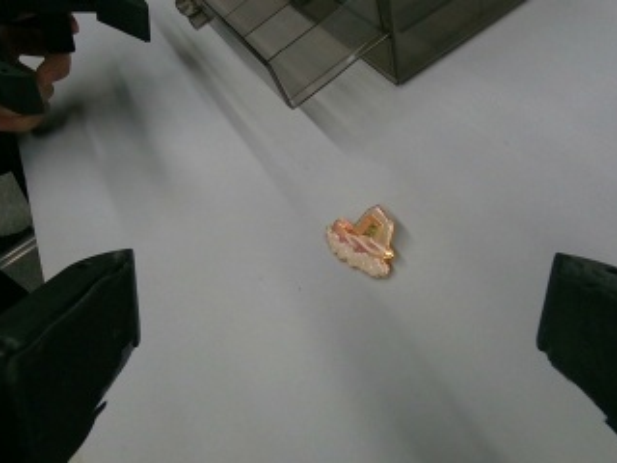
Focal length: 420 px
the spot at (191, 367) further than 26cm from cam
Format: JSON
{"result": false}
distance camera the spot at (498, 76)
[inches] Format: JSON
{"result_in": 9.2}
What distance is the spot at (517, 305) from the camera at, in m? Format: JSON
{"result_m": 0.171}
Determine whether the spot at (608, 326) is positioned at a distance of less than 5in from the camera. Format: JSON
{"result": true}
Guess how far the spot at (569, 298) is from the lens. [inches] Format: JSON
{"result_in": 3.2}
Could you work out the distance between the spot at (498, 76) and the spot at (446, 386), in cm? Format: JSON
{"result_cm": 16.9}
